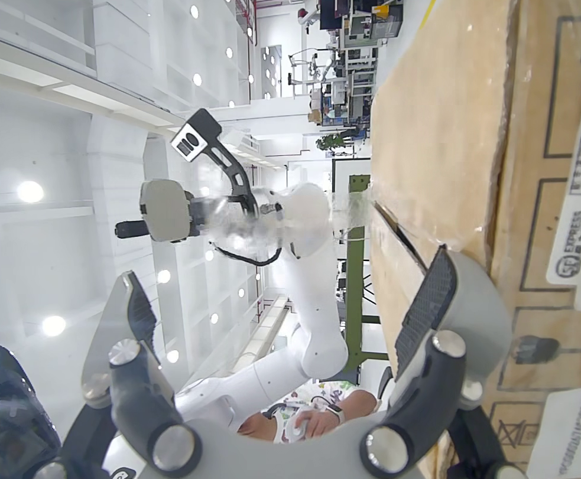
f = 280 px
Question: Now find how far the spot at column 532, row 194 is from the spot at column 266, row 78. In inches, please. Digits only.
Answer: 295

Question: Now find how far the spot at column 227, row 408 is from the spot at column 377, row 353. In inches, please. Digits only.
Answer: 24

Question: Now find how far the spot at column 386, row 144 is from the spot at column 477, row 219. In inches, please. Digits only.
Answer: 6

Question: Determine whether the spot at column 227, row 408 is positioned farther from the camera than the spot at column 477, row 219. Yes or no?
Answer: yes

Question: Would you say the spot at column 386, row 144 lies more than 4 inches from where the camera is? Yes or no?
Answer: yes

